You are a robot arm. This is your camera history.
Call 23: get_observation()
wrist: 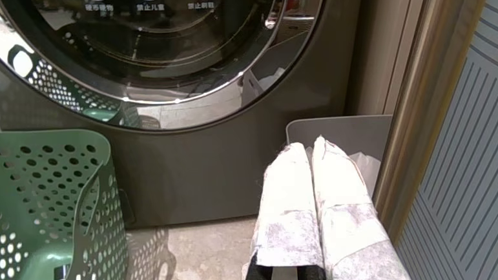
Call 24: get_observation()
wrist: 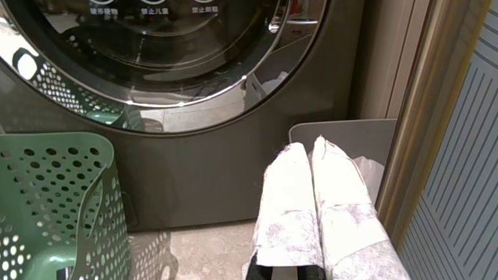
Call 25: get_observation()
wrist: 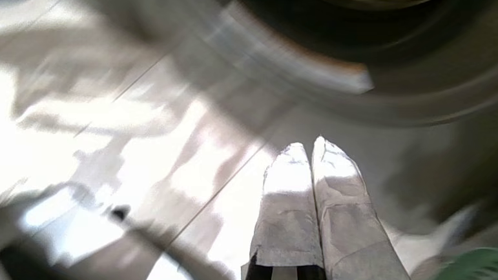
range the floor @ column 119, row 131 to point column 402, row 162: 64cm
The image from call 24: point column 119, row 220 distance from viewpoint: 75cm
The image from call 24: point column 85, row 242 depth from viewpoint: 61cm
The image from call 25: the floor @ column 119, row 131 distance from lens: 95cm
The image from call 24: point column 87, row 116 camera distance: 75cm
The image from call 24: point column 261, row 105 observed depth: 77cm
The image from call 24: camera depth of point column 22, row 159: 79cm
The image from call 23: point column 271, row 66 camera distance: 73cm
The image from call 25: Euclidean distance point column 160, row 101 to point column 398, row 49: 64cm
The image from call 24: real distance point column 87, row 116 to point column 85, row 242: 24cm
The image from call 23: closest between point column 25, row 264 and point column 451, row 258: point column 451, row 258
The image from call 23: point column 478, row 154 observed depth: 33cm
